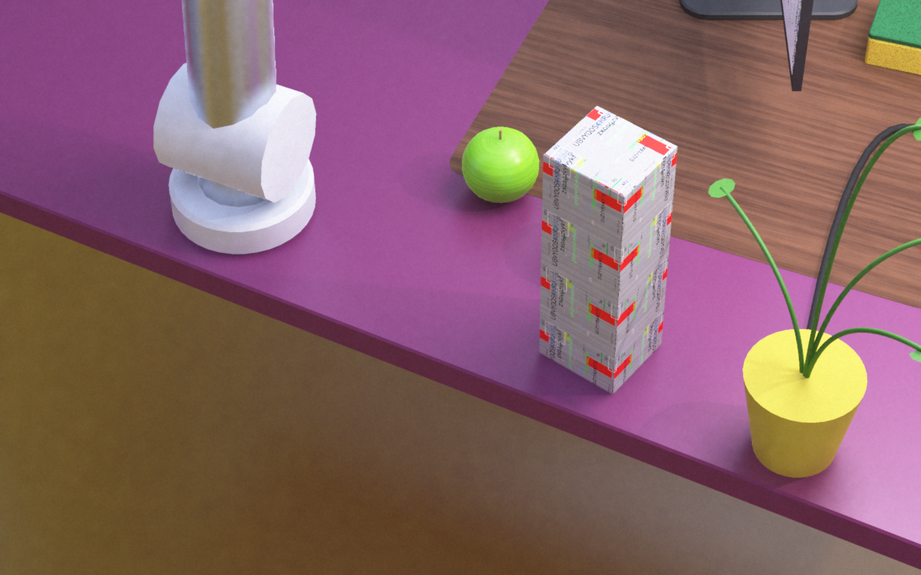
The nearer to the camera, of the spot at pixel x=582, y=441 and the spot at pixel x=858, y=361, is the spot at pixel x=858, y=361.
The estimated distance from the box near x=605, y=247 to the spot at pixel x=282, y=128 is 32 cm.
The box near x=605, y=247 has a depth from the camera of 166 cm.
